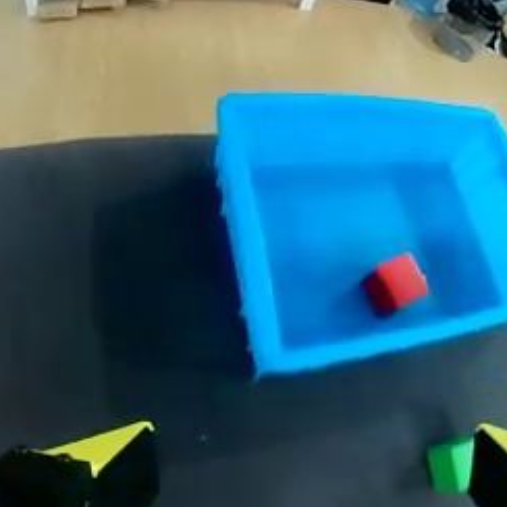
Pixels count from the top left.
Query: Measured side to side, is the red cube at (x=395, y=283) larger than 2 centimeters?
Result: Yes.
Query: In terms of distance to the camera, which is greater: the blue box or the red cube at (x=395, y=283)?
Result: The red cube.
Query: Estimate the distance that separates the blue box at (x=252, y=283) and the red cube at (x=395, y=283). Report lengths in cm.
Result: 10.6 centimeters.
Query: How far off is the green cube at (x=449, y=464) from whoever took this picture, in cm?
Result: 25.0 centimeters.
